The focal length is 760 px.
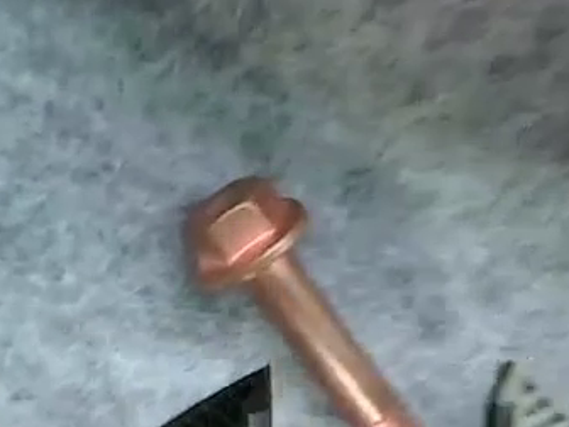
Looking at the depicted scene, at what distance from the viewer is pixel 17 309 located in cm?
11.9

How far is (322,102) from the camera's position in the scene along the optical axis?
4.62 inches

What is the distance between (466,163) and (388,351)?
33 millimetres

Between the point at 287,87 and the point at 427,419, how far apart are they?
2.40 inches

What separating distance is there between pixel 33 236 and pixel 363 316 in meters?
0.053

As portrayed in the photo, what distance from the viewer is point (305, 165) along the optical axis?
0.119 metres

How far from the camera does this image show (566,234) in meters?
0.124

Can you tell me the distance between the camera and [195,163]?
117mm

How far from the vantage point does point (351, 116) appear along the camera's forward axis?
0.118m

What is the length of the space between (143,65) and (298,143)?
0.025m

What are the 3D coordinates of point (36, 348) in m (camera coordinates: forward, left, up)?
(0.121, 0.039, -0.021)

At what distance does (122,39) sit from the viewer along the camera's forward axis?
0.113m

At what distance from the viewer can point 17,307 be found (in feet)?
0.392

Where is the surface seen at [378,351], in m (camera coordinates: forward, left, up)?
(0.126, -0.016, -0.023)

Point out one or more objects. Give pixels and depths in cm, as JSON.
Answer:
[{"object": "copper bolt", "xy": [312, 339], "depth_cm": 12.0}]
